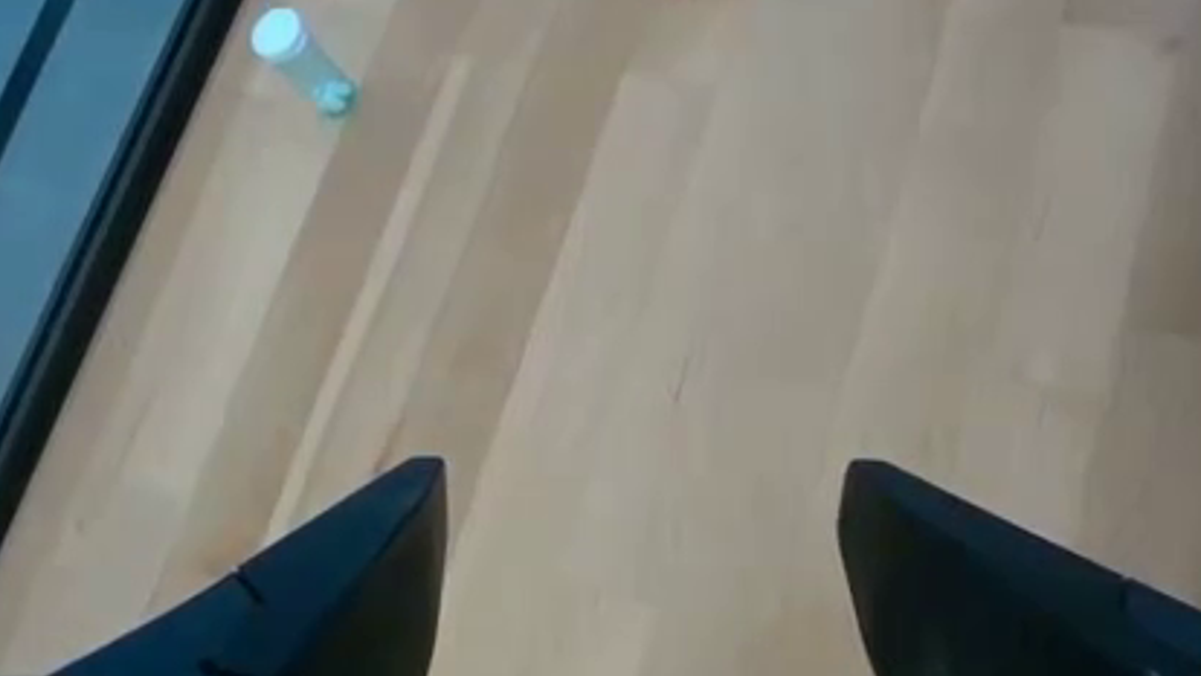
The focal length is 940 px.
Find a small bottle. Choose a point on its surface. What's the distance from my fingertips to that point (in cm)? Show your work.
Where the fingertips would meet: at (643, 519), depth ≈ 11.0 cm
Small bottle: at (288, 44), depth ≈ 44.6 cm
Forward = object depth - fingertip depth = 44.6 - 11.0 = 33.6 cm
Right of the fingertips ≈ -13.8 cm
Down from the fingertips ≈ -16.7 cm
Straight-line distance = √(forward² + right² + down²) = √(33.6² + (-13.8)² + (-16.7)²) = 40.0 cm
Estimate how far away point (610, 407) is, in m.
0.417
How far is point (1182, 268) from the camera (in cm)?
36.8
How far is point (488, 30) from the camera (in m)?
0.492
